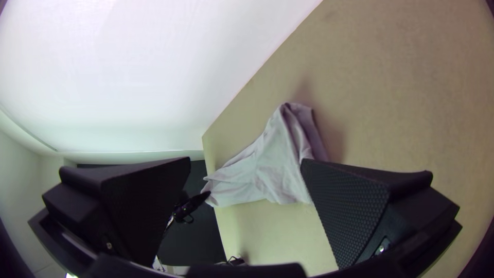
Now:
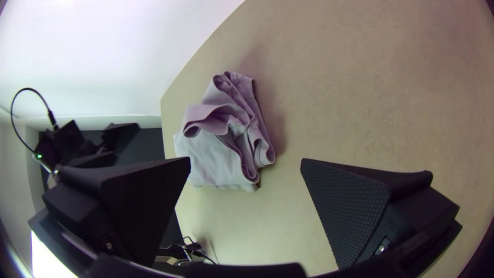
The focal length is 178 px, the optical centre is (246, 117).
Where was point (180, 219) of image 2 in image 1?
[224, 239]
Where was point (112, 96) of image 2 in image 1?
[157, 134]
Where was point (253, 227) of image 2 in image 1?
[290, 233]
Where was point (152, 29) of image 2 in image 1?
[196, 83]
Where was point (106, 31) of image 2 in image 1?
[156, 85]
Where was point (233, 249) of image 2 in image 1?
[274, 256]
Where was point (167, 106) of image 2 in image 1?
[209, 142]
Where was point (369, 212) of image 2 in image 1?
on the gripper
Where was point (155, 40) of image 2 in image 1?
[198, 91]
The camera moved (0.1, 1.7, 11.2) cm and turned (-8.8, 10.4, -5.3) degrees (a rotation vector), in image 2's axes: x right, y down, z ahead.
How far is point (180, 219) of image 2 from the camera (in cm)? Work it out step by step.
Match in image 1: (224, 239)
Lens distortion: too large to triangulate
Depth by eye ≈ 70.0 cm
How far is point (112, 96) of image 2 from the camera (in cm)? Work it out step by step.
Match in image 1: (157, 134)
Lens distortion: too large to triangulate
Depth by eye ≈ 66.6 cm
